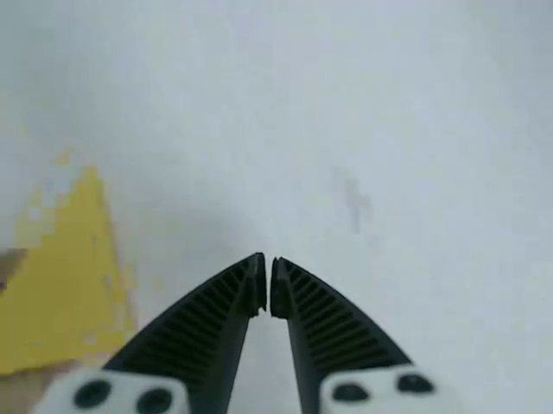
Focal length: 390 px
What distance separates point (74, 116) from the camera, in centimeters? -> 16.4 centimeters
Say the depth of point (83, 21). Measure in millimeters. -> 160 millimeters
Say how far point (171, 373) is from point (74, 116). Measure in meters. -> 0.128 meters
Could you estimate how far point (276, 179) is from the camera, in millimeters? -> 163 millimeters
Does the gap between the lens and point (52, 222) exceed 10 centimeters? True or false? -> true
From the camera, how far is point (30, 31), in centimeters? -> 16.1 centimeters
